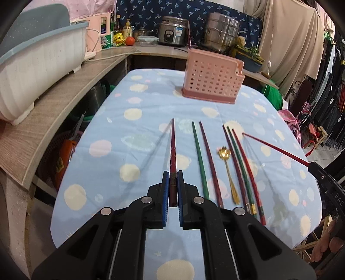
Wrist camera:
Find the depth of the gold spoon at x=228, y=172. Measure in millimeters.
232 millimeters.
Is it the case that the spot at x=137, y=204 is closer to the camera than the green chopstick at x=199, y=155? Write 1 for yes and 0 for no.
1
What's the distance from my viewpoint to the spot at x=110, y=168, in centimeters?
20.8 centimeters.
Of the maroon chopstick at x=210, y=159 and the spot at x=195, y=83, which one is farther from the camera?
The spot at x=195, y=83.
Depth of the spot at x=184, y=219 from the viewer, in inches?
2.5 inches.
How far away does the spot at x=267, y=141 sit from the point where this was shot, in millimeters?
304 millimeters.
